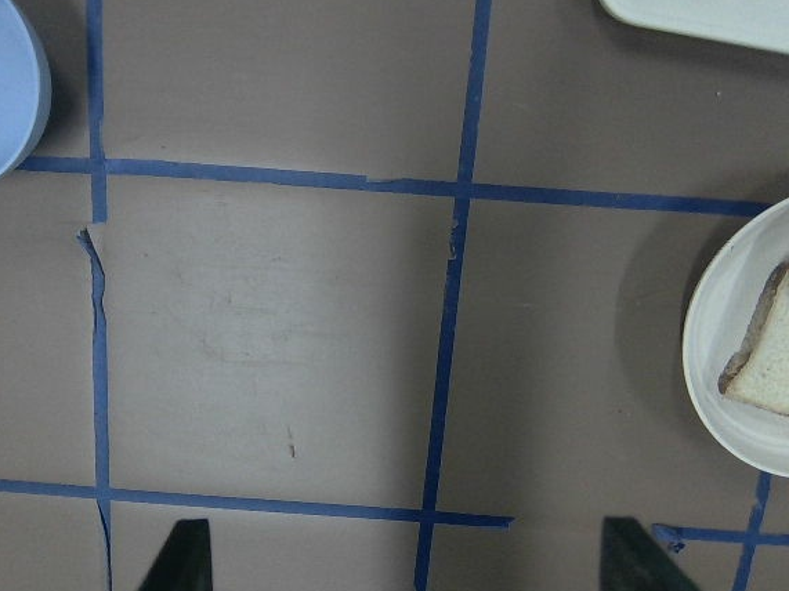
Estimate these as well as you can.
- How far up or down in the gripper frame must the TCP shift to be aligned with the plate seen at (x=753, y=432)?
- down 62 millimetres
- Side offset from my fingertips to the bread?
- right 251 millimetres
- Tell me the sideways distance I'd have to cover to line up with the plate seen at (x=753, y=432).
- right 264 millimetres
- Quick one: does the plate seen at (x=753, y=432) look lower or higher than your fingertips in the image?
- higher
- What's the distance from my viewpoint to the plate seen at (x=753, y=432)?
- 441 millimetres
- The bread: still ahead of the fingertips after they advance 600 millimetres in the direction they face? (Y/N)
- N
